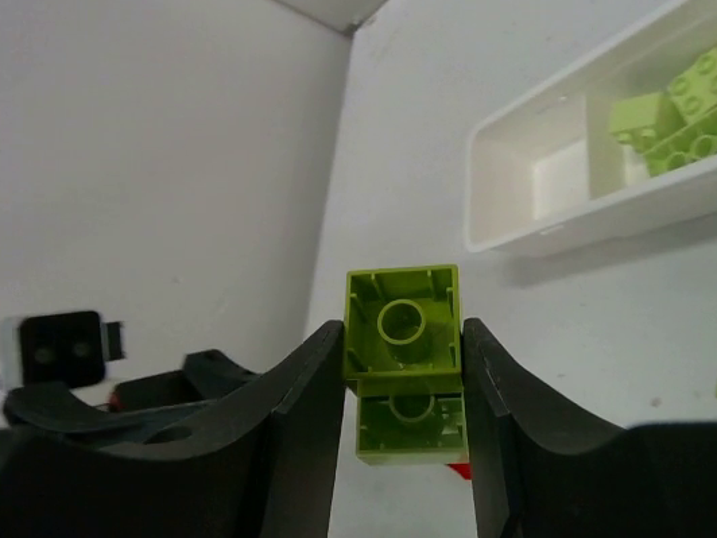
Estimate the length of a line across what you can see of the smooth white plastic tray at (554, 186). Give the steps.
Actual size ≈ 10.5 cm
Opposite edges: (640, 23), (696, 216)
Size in pixels = √((696 - 640)² + (216 - 23)²) = 201 px
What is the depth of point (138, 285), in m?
0.68
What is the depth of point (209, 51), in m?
0.76
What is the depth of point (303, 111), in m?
0.84
